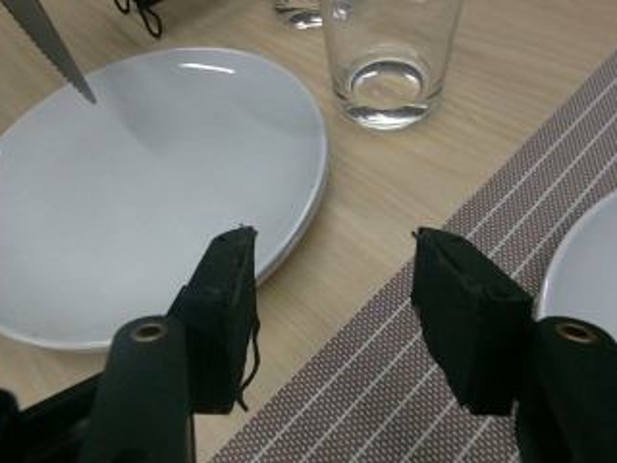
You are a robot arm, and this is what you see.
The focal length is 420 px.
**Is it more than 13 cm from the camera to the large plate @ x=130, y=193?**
Yes

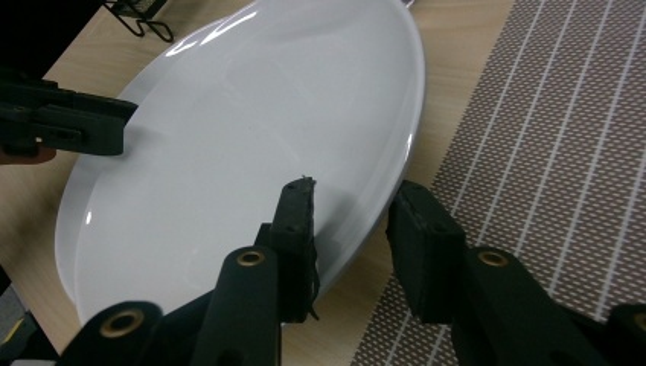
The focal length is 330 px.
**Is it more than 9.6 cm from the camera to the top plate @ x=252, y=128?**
Yes

